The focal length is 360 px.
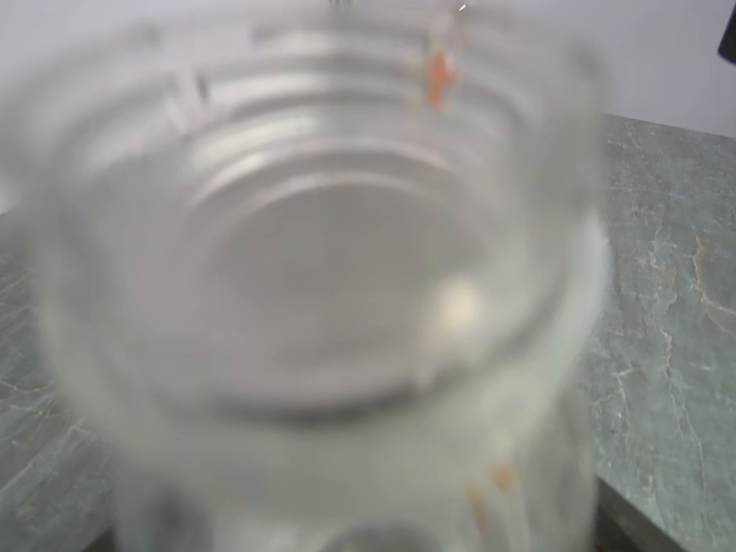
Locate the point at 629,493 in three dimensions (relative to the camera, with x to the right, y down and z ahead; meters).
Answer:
(0.123, 0.096, 0.169)

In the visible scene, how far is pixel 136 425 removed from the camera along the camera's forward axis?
0.206 m

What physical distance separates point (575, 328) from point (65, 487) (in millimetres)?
300

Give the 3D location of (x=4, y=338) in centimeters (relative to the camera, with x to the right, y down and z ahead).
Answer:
(-24.9, 4.0, 25.3)

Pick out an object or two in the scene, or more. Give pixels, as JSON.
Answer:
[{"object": "bottle", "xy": [327, 297]}]

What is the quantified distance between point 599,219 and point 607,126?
206mm

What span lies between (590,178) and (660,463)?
0.269 m

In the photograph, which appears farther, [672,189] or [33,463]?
[672,189]

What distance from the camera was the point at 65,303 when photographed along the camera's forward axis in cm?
27.4

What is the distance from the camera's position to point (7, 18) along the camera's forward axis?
0.359 meters

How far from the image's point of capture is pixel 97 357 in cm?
24.0

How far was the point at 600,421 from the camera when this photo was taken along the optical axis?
194 millimetres

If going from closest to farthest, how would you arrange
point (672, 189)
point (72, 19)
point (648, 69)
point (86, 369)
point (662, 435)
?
point (662, 435)
point (86, 369)
point (672, 189)
point (72, 19)
point (648, 69)

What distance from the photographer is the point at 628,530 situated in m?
0.066

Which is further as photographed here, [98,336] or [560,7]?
[560,7]

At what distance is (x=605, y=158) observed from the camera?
0.395 meters

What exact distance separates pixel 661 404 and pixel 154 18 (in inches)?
24.31

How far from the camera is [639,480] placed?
6.81 inches
